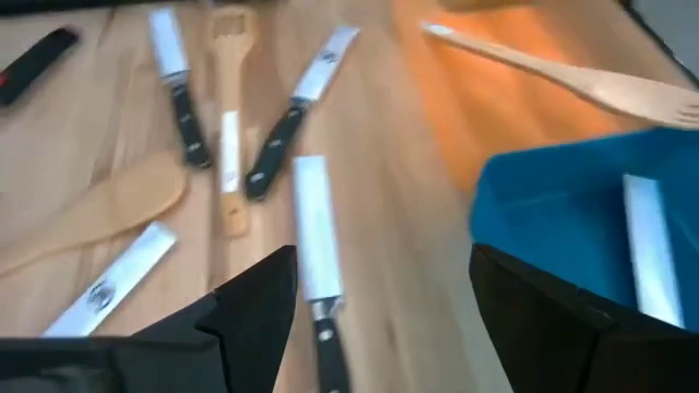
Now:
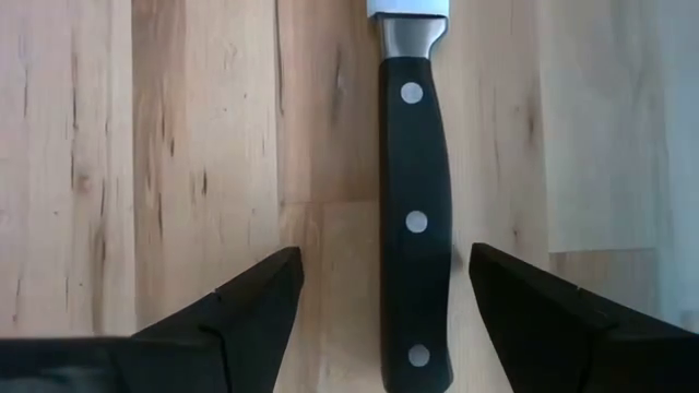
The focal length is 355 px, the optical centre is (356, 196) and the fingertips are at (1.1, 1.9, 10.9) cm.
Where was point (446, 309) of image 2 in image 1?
out of view
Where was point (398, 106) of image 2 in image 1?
[321, 342]
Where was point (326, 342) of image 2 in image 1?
out of view
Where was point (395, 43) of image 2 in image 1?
[319, 312]
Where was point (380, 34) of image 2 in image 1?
[311, 309]
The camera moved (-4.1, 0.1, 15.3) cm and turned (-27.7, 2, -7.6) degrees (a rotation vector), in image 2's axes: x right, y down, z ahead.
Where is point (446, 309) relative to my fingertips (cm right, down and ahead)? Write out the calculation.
Same point in image 1: out of view, so can't triangulate
Depth by eye ≈ 9.2 cm
Right of the camera = (x - centre x) × depth / focal length = (446 - 356) × 9.2 / 355 = 2.3 cm
Down from the camera = (y - centre y) × depth / focal length = (309 - 196) × 9.2 / 355 = 2.9 cm
Offset = (right, down, depth) - fingertips = (2.3, 2.9, 9.2) - (1.1, 1.9, 10.9) = (1.2, 1.0, -1.7) cm
Between the fingers? yes
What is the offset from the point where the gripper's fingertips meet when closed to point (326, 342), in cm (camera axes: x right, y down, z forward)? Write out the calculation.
Same point in image 1: out of view, so can't triangulate
Depth by eye ≈ 10.5 cm
Right of the camera = (x - centre x) × depth / focal length = (326 - 356) × 10.5 / 355 = -0.9 cm
Down from the camera = (y - centre y) × depth / focal length = (342 - 196) × 10.5 / 355 = 4.3 cm
Offset = (right, down, depth) - fingertips = (-0.9, 4.3, 10.5) - (1.1, 1.9, 10.9) = (-2.0, 2.4, -0.4) cm
Between the fingers? no
